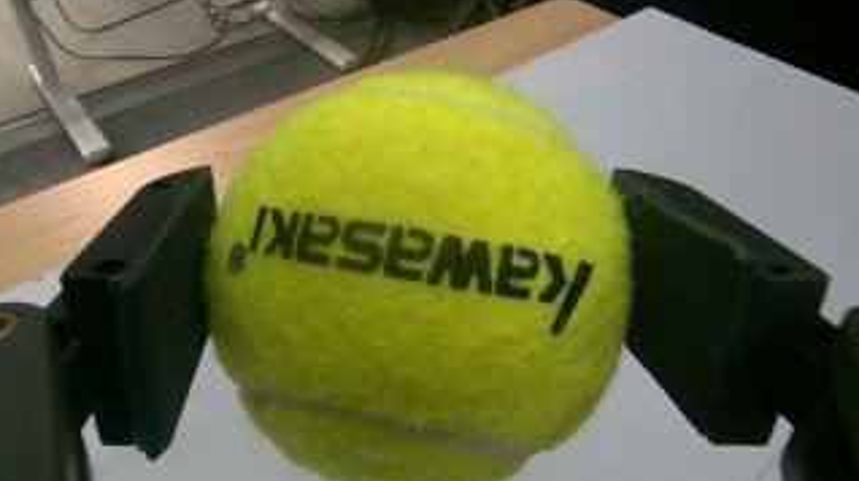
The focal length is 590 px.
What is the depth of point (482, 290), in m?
0.08
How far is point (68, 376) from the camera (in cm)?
7.5
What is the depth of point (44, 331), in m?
0.07
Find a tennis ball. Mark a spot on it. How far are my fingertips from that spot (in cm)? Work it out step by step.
Where the fingertips would meet: at (398, 233), depth ≈ 10.8 cm
Tennis ball: at (417, 279), depth ≈ 8.1 cm
Forward = object depth - fingertip depth = 8.1 - 10.8 = -2.7 cm
Right of the fingertips ≈ 0.1 cm
Down from the fingertips ≈ 0.7 cm
Total distance = √(forward² + right² + down²) = √((-2.7)² + 0.1² + 0.7²) = 2.8 cm
